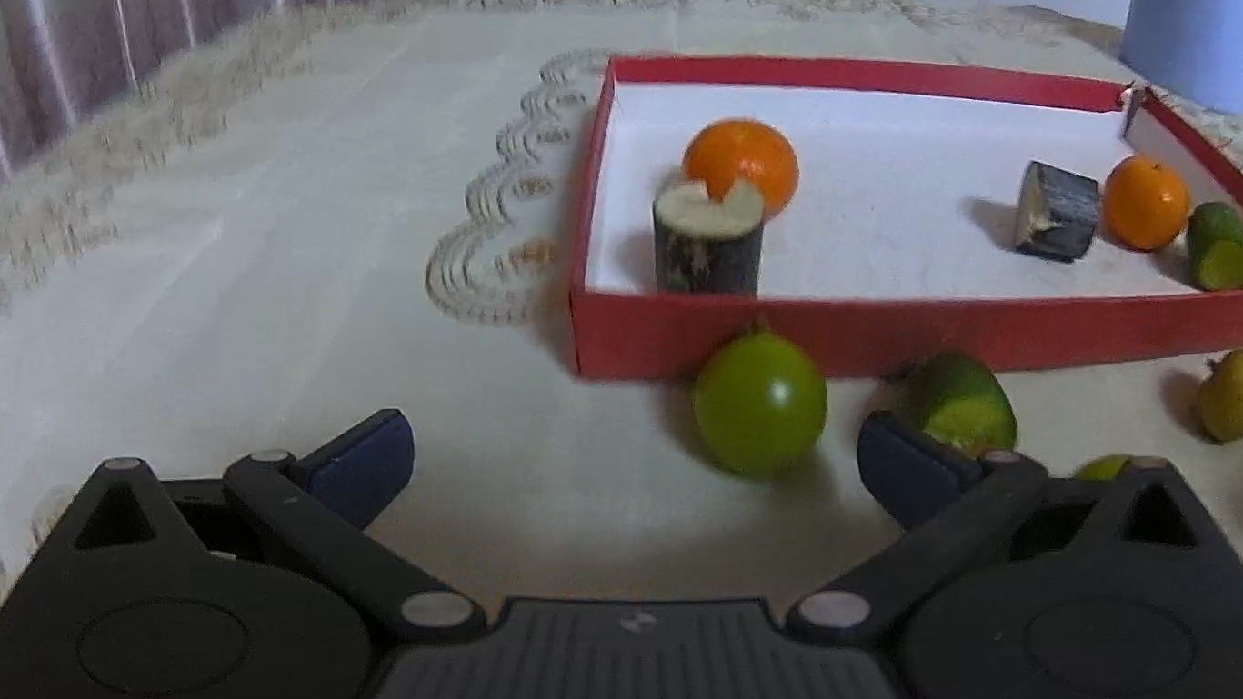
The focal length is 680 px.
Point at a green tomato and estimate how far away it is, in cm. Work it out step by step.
Location: (758, 398)
Endpoints: (705, 440), (818, 370)
Span in the image = √((818 − 705)² + (440 − 370)²) = 133 px
Real span ≈ 3.1 cm
Distance from the camera = focal length × real span / span in the image = 680 × 3.1 / 133 = 15.8 cm
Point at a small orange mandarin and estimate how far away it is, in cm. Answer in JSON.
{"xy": [1147, 202], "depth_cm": 22.5}
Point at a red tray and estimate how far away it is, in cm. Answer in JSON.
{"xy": [890, 263], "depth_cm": 23.3}
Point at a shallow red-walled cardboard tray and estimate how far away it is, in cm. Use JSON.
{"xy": [627, 336], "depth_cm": 17.9}
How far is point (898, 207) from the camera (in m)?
0.265
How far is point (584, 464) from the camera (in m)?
0.167
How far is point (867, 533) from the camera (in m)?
0.145
